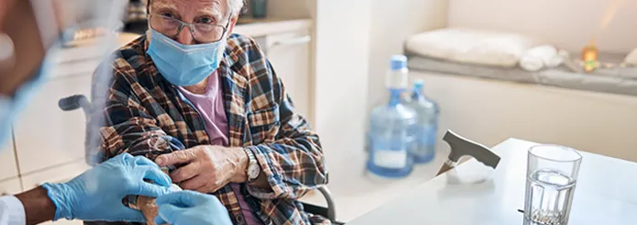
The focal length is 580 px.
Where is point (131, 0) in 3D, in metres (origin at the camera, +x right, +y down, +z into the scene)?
(-0.74, -0.44, 2.25)

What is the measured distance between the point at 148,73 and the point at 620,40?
2703 mm

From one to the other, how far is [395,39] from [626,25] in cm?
112

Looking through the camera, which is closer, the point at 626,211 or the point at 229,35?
the point at 626,211

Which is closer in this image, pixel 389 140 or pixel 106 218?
pixel 106 218

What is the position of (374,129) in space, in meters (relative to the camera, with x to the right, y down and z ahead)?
(0.28, 0.09, 3.08)

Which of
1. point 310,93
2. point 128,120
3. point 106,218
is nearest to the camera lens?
point 106,218

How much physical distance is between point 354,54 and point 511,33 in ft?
3.07

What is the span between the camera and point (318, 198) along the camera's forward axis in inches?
105

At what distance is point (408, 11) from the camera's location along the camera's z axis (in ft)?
10.9

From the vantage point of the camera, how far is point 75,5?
0.36 meters

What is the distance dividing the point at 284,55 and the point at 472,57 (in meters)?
1.04

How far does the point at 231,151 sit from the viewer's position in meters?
1.17

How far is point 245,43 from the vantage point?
138cm

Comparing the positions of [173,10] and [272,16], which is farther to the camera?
[272,16]

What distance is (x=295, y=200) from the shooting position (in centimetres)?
129

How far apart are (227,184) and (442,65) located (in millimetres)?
2129

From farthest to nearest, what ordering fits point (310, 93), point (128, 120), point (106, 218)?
point (310, 93), point (128, 120), point (106, 218)

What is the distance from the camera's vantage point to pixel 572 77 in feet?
9.08

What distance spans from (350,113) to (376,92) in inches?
14.3

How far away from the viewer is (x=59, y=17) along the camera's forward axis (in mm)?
351

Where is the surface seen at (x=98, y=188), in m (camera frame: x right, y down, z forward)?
(-0.35, 0.12, 0.90)

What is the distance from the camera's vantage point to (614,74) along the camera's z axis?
2689 millimetres
